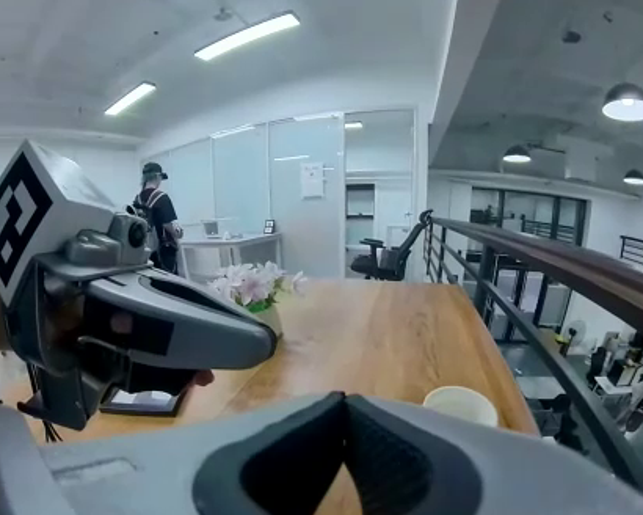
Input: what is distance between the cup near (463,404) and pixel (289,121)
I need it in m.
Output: 3.75
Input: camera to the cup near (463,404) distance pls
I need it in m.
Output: 0.21
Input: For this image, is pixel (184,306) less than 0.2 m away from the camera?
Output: yes
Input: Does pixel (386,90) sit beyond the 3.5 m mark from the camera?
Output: no
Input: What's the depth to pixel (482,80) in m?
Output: 2.75
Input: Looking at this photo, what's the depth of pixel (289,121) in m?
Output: 3.23
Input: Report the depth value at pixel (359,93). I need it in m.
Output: 2.78
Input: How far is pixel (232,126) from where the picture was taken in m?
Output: 3.50
